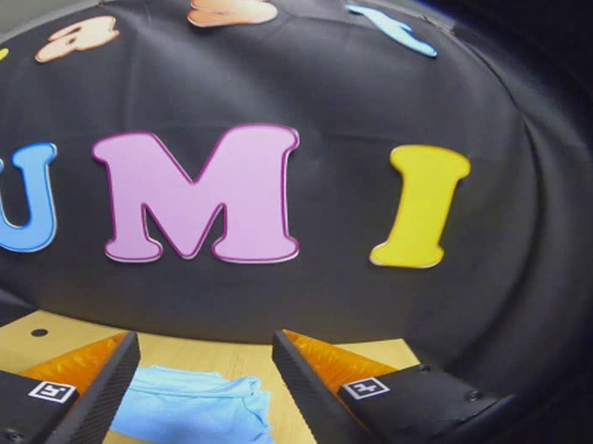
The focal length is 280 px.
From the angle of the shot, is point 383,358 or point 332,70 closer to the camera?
point 332,70

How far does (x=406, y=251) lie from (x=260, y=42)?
0.549 m

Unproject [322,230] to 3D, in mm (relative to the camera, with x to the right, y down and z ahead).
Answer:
(51, 19, 520)

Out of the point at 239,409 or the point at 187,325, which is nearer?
the point at 239,409

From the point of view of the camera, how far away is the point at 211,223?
0.478m

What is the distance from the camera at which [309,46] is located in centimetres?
42.6

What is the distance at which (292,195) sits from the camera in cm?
49.1

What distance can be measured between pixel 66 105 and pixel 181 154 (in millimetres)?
293

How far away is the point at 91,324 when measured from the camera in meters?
0.535

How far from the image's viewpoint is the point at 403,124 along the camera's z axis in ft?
1.589

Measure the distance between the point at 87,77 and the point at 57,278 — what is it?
55.6 centimetres

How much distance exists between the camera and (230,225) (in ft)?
1.595

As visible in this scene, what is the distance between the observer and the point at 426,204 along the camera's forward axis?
530 mm

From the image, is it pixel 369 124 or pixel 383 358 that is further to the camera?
pixel 383 358

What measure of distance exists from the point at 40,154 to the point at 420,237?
0.825 metres

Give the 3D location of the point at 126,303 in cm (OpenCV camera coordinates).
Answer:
(-38.7, 22.7, 52.0)

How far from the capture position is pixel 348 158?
0.488 m

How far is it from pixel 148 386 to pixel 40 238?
0.461 m

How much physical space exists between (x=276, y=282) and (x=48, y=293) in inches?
23.90

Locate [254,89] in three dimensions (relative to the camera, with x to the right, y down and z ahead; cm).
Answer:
(-5.5, -26.7, 42.9)

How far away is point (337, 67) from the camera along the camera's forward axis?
44.2 cm
